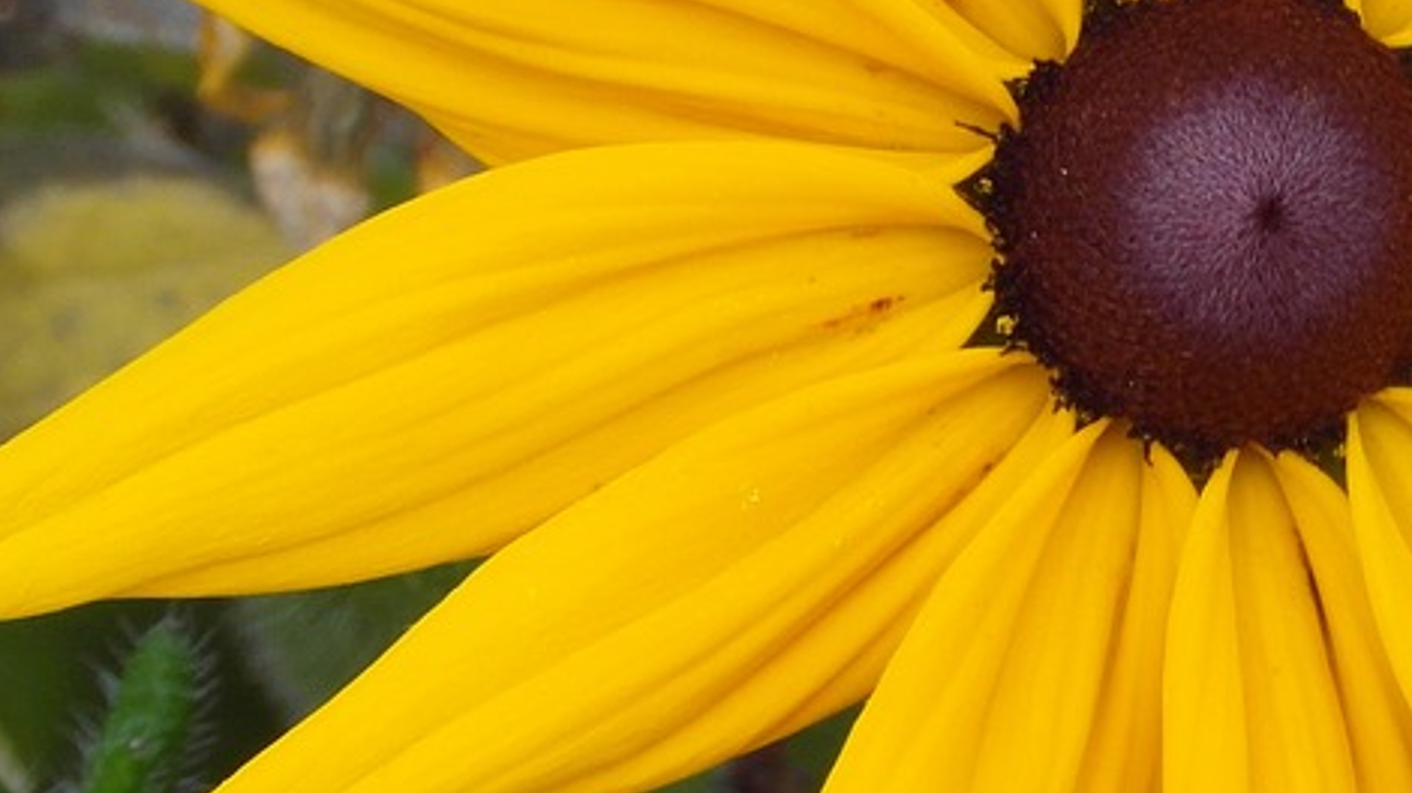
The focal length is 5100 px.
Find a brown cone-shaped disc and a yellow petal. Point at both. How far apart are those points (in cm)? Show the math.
Brown cone-shaped disc: at (1221, 217), depth ≈ 21.8 cm
Yellow petal: at (425, 385), depth ≈ 20.3 cm
Difference in the image plane ≈ 3.2 cm
Depth difference = 21.8 − 20.3 = 1.5 cm
Distance = √(difference in the image plane² + depth difference²) = √(3.2² + 1.5²) = 3.5 cm
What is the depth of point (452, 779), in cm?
20.0
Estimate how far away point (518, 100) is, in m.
0.21
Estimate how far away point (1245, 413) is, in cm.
22.1
